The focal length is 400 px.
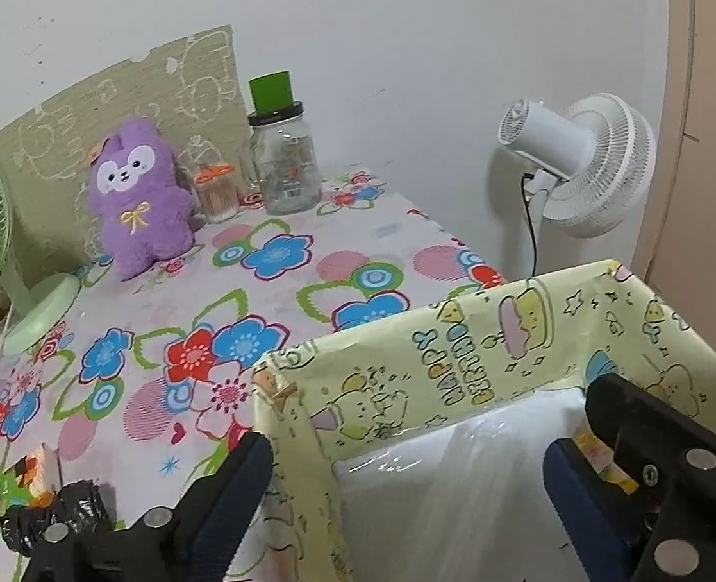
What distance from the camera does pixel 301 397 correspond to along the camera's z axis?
0.573 feet

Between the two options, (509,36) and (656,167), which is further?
(656,167)

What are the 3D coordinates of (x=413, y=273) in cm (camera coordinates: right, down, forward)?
(5.2, -1.7, 36.7)

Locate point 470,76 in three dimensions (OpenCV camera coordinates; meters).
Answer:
(0.195, -0.406, 0.637)

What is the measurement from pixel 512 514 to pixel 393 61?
0.653m

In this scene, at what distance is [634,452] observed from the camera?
2.49 inches

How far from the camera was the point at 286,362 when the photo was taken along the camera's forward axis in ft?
0.534

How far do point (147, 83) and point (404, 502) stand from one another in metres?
0.615

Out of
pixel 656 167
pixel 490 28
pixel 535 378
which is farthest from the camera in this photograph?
pixel 656 167

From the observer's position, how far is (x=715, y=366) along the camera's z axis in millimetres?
117

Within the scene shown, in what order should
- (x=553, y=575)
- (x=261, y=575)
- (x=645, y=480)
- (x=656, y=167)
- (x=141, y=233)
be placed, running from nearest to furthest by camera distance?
(x=645, y=480) → (x=553, y=575) → (x=261, y=575) → (x=141, y=233) → (x=656, y=167)

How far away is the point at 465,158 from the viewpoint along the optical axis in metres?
0.731

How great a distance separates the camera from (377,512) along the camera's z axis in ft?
0.600

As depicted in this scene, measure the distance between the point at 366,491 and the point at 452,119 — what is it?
0.669 metres

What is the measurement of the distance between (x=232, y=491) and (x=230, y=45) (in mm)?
603

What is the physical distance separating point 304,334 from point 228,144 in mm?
401

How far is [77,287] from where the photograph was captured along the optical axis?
0.486m

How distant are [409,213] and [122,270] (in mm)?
380

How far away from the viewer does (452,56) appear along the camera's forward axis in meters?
0.606

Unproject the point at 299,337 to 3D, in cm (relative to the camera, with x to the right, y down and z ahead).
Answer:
(-4.8, 3.7, 32.1)

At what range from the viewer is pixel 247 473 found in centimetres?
9.7

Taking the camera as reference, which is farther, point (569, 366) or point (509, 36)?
point (509, 36)
